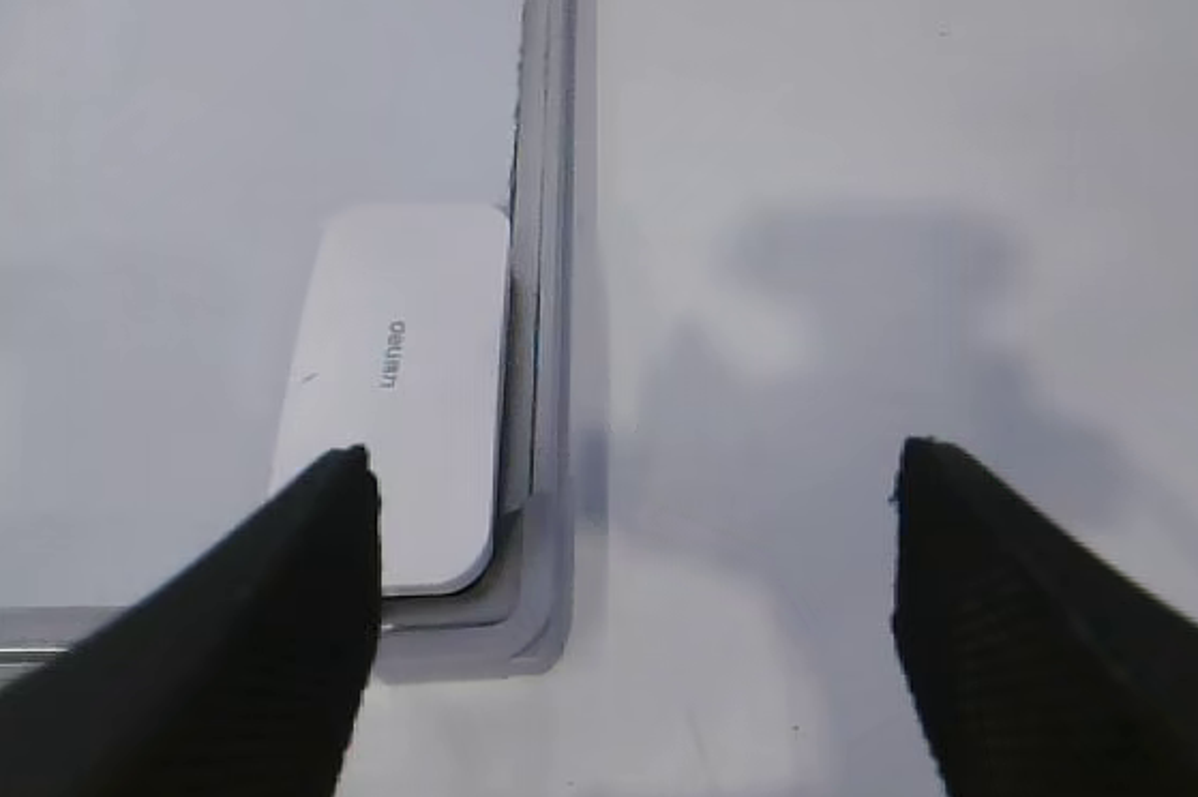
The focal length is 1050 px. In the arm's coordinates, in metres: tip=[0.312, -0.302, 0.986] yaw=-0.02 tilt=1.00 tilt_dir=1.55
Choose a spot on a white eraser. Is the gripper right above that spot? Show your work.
White eraser: pixel (403, 324)
Going straight down, the gripper lands at: (625, 773)
Gap right in the image ≈ -0.065 m
Gap up in the image ≈ 0.118 m
Image right, in the arm's axes = (cos(yaw), sin(yaw)) = (cos(-0.02), sin(-0.02)) = (1.000, -0.020)
Image up, in the arm's axes = (-sin(yaw), cos(yaw)) = (0.020, 1.000)
Move = gap right * image right + gap up * image up = -0.065 * (1.000, -0.020) + 0.118 * (0.020, 1.000) = (-0.063, 0.119) m
Target = tip + move = (0.312, -0.302) + (-0.063, 0.119) = (0.249, -0.183) m
Distance to move = sqrt((-0.063)^2 + 0.119^2) = 0.135 m
Lined up (within 0.02 m)? 0.135 >= 0.02, so no
